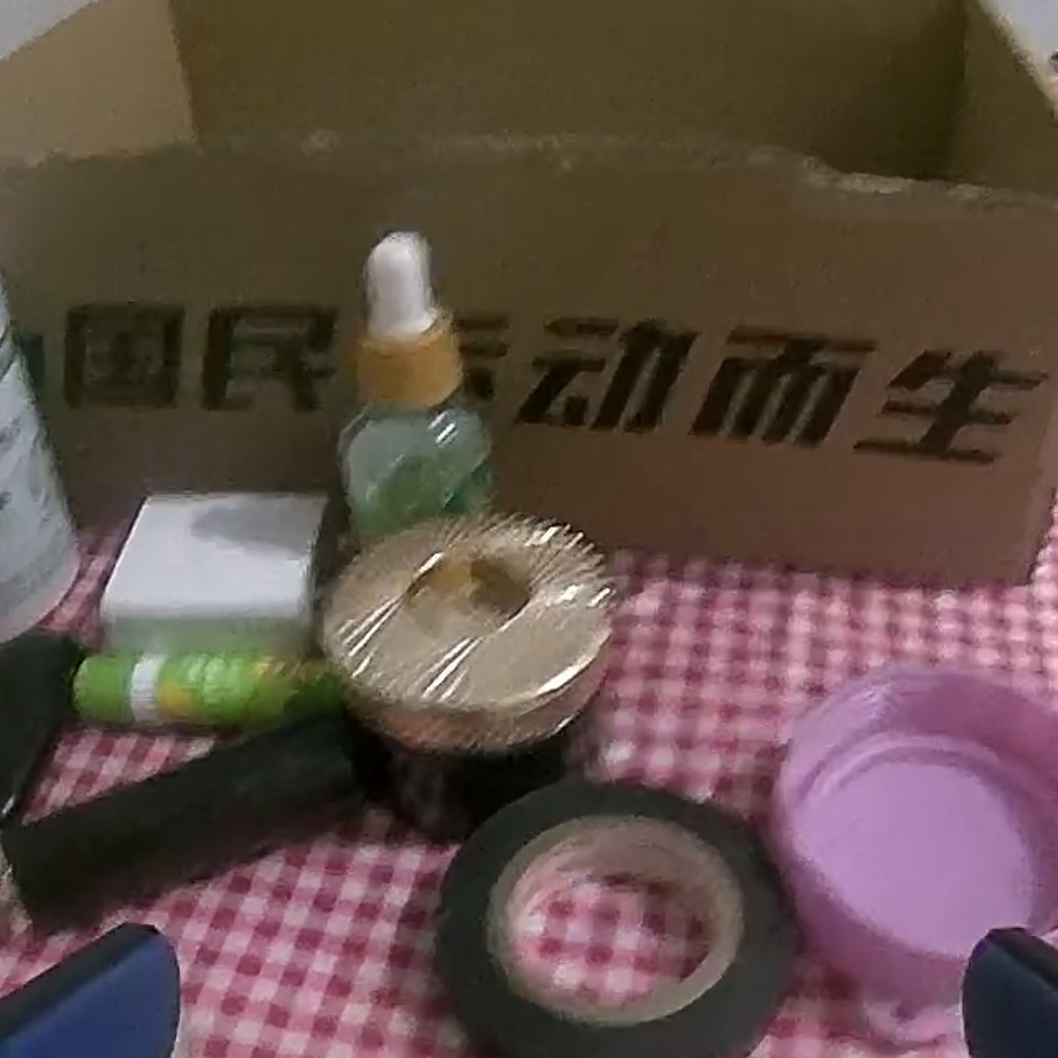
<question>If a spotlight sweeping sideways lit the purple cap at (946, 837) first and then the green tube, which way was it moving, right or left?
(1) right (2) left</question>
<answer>(2)</answer>
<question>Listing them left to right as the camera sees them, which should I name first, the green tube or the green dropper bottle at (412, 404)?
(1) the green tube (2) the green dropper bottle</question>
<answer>(1)</answer>
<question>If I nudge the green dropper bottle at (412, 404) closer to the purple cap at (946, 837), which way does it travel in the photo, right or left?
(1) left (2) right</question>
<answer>(2)</answer>
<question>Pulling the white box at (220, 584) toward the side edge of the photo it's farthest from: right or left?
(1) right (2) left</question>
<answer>(1)</answer>
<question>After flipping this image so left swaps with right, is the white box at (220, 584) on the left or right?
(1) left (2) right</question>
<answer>(2)</answer>
